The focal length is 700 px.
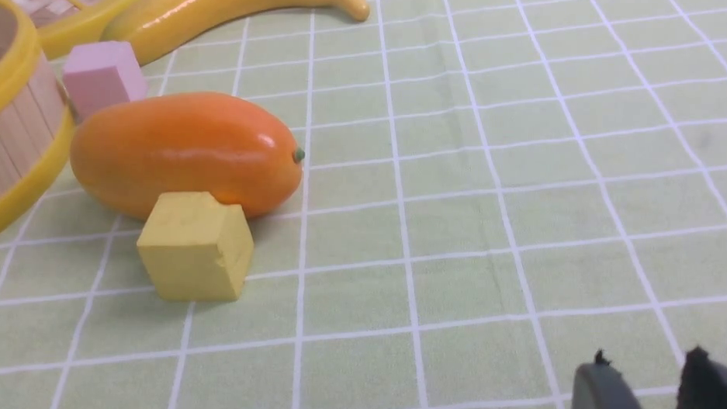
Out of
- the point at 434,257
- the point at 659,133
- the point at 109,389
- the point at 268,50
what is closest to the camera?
the point at 109,389

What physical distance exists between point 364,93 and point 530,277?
0.576 ft

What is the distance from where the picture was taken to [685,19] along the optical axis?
0.439 meters

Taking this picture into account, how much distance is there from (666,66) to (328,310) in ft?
0.808

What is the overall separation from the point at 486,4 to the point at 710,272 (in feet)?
0.887

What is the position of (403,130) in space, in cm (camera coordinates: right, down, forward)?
(2.2, -4.0, 38.6)

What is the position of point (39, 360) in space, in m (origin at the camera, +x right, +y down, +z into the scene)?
(-0.134, 0.065, 0.291)

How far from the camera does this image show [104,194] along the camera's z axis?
0.335m

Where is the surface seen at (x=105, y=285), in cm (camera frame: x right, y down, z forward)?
(-11.7, 3.7, 32.0)

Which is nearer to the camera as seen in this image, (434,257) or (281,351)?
(281,351)

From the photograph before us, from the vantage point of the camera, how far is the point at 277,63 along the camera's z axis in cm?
46.2

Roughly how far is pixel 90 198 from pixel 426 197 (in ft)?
0.581

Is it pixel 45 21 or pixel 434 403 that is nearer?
pixel 434 403

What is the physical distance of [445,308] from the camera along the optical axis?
0.284 metres

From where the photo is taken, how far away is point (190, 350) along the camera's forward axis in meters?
0.284

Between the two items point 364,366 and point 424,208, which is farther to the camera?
point 424,208

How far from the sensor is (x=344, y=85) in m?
0.430

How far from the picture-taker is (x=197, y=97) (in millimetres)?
331

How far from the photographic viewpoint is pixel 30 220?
36.5 centimetres

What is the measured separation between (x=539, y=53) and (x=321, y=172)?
16.1cm

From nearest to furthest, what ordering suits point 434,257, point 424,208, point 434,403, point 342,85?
1. point 434,403
2. point 434,257
3. point 424,208
4. point 342,85

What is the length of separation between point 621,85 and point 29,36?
32.1 cm

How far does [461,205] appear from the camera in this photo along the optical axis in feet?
1.091
